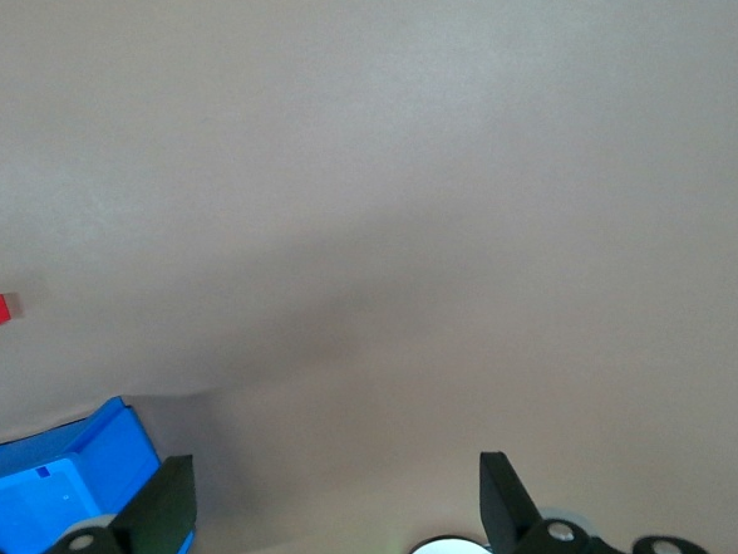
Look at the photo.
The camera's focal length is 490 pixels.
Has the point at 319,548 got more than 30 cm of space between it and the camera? Yes
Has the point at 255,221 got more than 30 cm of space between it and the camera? Yes
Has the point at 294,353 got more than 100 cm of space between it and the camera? No
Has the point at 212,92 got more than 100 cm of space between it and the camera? No
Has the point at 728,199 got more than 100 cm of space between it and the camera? No
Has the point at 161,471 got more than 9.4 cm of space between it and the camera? Yes
